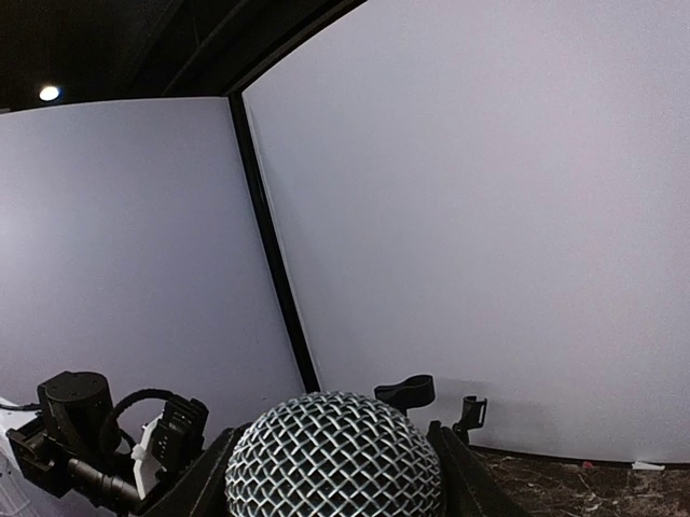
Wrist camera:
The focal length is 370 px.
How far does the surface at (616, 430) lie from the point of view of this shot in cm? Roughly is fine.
47
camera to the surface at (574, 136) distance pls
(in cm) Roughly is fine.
45
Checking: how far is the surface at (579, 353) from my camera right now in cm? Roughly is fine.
51
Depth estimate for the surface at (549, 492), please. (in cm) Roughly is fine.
47
